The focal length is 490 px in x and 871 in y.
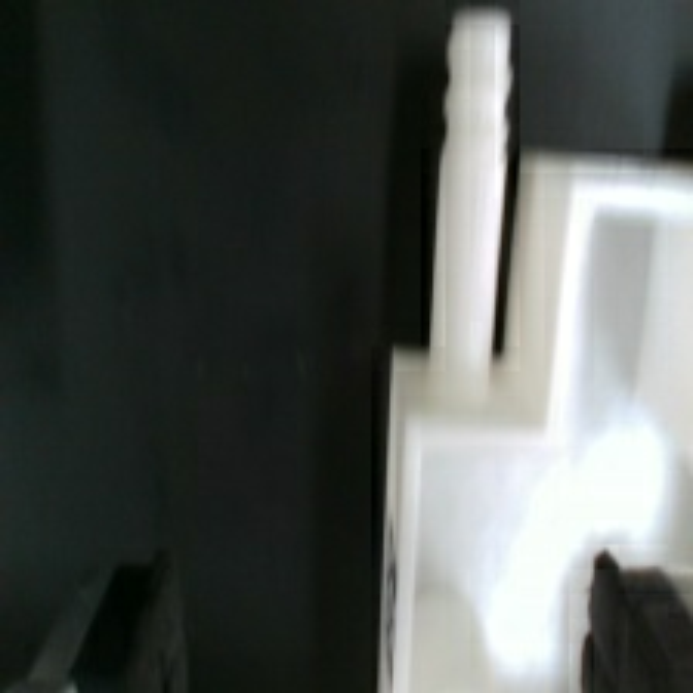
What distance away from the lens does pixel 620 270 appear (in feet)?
0.429

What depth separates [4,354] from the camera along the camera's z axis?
0.130 metres

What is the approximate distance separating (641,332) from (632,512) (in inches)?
1.21

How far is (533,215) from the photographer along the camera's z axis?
0.420 ft

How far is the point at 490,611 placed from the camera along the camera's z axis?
0.146 metres

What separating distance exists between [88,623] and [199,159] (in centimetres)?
7.1

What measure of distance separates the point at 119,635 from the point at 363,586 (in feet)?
0.277

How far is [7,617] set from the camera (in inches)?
5.61

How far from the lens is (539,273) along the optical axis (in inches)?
5.14

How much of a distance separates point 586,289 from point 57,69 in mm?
138

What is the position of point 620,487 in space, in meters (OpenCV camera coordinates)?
(0.077, 0.024, 0.141)

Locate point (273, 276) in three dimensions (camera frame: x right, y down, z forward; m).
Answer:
(-0.021, -0.010, 0.129)

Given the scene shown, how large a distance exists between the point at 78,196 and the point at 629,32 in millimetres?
140

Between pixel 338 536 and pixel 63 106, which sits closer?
pixel 63 106

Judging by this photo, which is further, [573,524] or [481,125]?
[573,524]

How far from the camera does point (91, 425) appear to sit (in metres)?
0.134

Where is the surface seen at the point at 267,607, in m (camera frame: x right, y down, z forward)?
(-0.025, 0.044, 0.144)

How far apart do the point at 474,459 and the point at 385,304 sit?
1.43 inches

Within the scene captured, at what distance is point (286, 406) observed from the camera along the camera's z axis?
135mm

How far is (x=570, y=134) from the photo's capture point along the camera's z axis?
12.5 cm
